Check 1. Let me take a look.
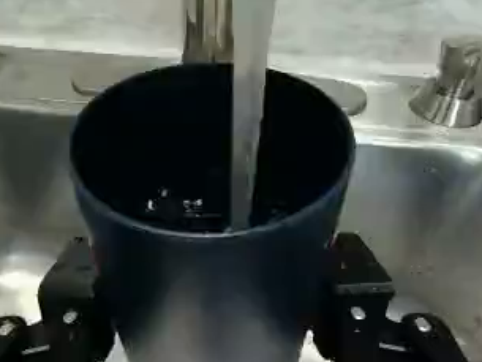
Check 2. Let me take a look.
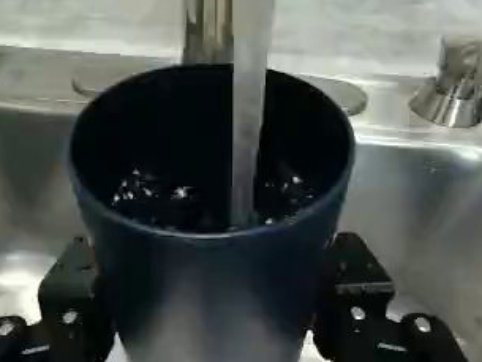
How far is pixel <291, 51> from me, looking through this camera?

approximately 38.2 centimeters

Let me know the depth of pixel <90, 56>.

approximately 37.1 centimeters

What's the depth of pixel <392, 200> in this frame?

approximately 32.6 centimeters

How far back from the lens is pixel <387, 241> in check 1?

approximately 35.2 centimeters

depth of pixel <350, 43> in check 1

approximately 37.1 centimeters

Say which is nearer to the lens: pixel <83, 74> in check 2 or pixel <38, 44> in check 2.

pixel <83, 74> in check 2

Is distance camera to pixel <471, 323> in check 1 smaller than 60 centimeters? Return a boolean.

true

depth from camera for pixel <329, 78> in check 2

approximately 35.8 centimeters

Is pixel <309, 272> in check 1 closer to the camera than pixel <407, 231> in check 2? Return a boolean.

true

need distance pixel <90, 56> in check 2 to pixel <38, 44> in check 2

approximately 7.6 centimeters

